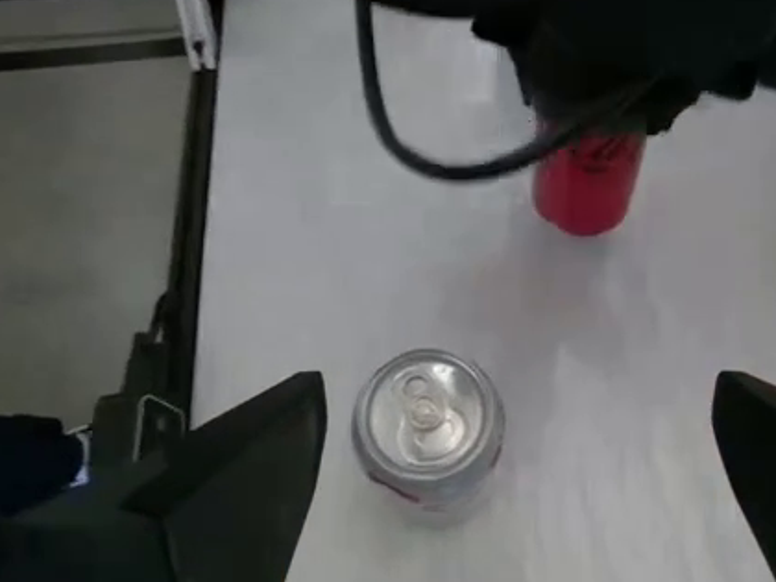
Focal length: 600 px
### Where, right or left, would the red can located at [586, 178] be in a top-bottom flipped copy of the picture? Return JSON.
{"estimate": "right"}

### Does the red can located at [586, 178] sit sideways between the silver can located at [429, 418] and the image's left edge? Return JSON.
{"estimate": "no"}

